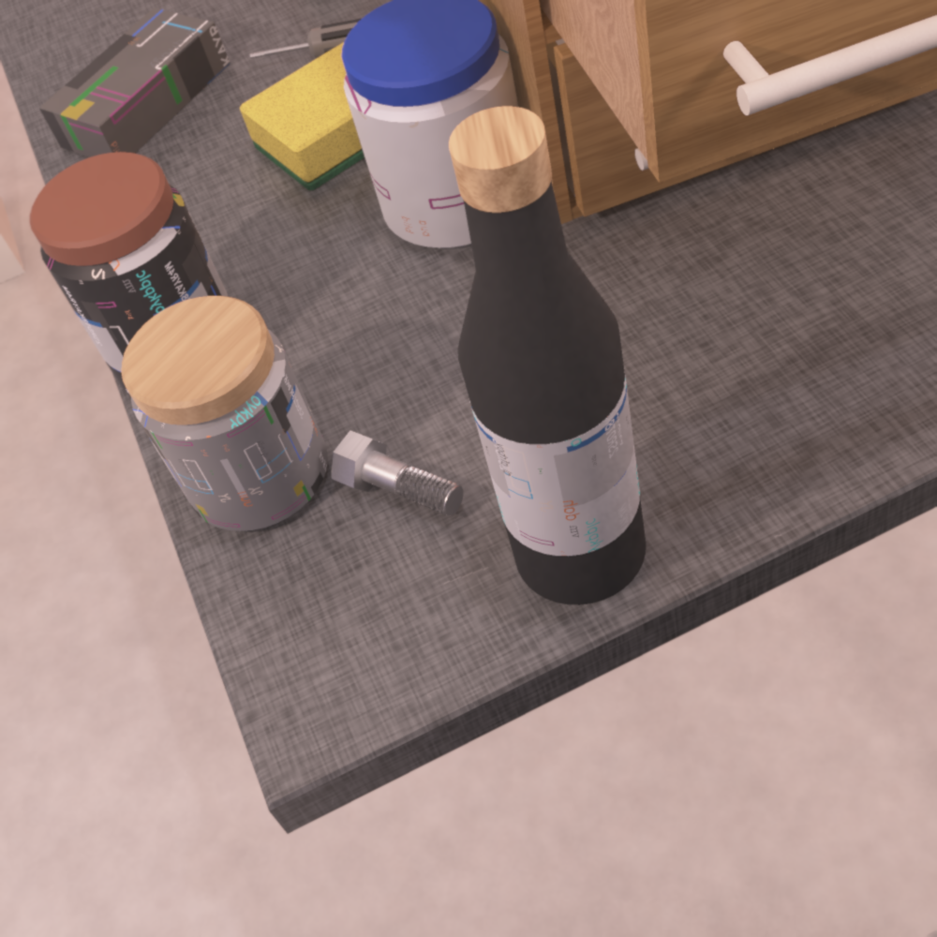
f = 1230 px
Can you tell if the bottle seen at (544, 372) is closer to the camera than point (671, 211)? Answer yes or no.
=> yes
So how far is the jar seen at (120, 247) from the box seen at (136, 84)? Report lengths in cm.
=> 26.6 cm
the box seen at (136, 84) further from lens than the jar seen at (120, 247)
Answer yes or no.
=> yes
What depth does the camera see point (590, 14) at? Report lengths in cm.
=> 53.1 cm
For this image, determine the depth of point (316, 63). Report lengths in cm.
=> 77.6 cm
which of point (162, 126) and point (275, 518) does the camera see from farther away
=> point (162, 126)
